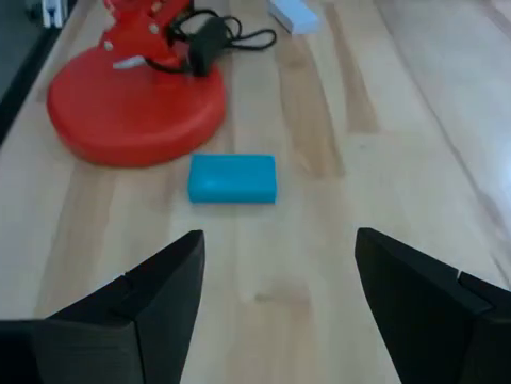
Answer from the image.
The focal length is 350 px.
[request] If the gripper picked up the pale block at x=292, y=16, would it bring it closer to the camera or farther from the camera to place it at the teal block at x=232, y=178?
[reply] closer
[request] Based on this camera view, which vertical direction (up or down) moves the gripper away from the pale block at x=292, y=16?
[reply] down
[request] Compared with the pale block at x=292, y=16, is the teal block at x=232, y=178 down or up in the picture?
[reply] down
